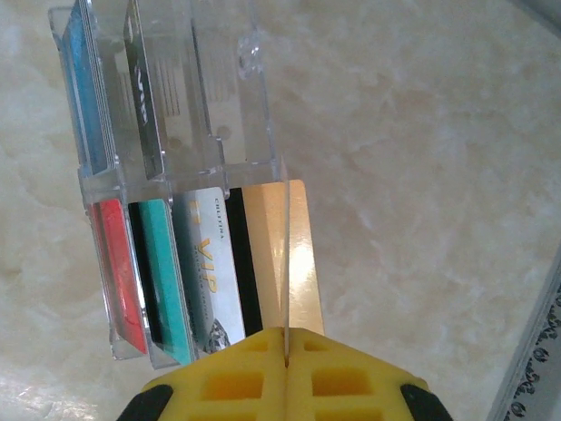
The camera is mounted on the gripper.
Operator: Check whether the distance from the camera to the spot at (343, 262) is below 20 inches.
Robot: Yep.
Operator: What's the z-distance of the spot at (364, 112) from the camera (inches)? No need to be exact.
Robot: Maybe 10 inches.
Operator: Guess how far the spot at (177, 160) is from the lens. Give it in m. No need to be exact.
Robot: Depth: 0.16 meters.
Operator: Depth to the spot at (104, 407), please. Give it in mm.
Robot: It's 234 millimeters away.
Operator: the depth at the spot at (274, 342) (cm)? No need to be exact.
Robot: The camera is 8 centimeters from the spot at (274, 342).
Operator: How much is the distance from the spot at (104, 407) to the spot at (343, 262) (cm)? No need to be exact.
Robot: Looks like 19 centimeters.
